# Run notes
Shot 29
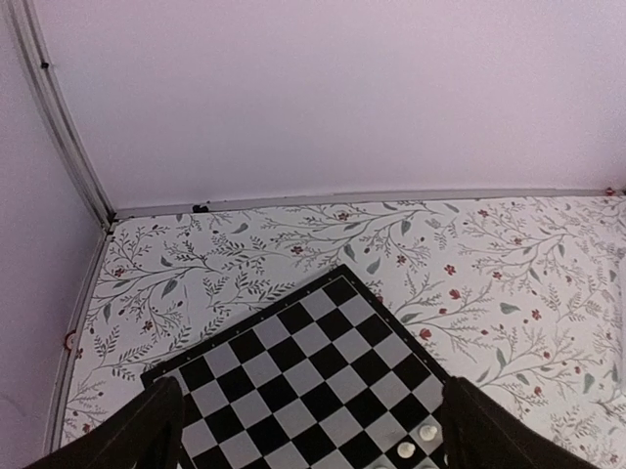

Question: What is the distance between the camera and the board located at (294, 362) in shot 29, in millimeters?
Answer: 331 mm

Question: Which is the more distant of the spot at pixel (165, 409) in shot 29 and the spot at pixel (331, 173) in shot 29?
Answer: the spot at pixel (331, 173) in shot 29

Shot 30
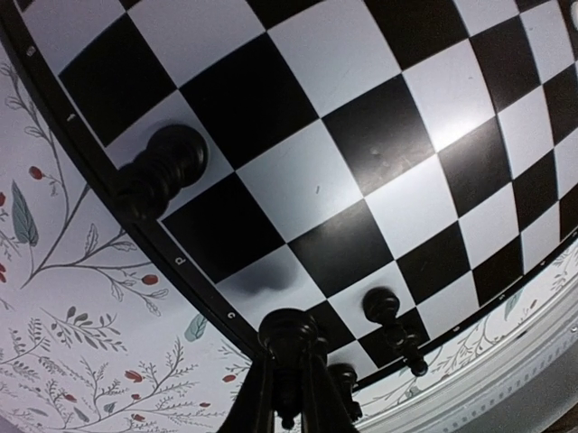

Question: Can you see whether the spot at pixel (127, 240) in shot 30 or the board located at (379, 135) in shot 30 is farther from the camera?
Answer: the spot at pixel (127, 240) in shot 30

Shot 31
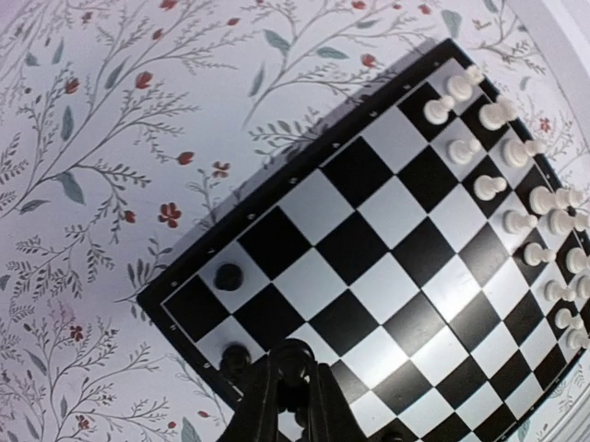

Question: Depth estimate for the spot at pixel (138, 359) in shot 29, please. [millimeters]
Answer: 341 mm

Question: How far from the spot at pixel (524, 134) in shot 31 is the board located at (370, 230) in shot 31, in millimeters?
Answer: 139 mm

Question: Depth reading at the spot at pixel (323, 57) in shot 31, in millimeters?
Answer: 200 mm

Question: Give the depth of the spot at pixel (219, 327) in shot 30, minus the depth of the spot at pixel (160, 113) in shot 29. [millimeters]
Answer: -295 mm

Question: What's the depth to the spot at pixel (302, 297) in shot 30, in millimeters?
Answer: 119 mm

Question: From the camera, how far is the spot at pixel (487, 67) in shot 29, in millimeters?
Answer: 395 mm

